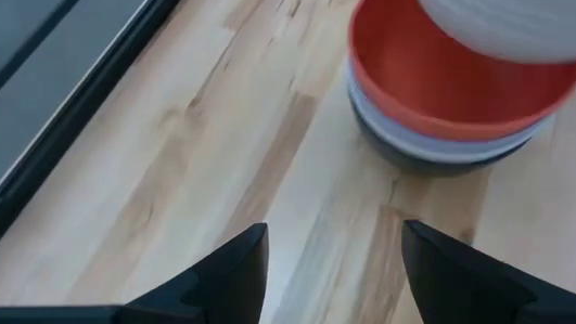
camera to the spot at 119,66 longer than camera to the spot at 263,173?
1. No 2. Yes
2

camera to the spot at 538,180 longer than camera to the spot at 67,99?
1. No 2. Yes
1

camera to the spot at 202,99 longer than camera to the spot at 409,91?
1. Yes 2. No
1

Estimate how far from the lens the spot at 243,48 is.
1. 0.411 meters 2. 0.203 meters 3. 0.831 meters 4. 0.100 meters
1

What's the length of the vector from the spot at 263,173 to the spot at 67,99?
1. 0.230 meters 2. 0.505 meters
1

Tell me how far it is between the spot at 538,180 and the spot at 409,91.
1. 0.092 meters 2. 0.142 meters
2

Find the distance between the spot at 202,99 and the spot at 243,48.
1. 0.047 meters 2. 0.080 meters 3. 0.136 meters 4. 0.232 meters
2

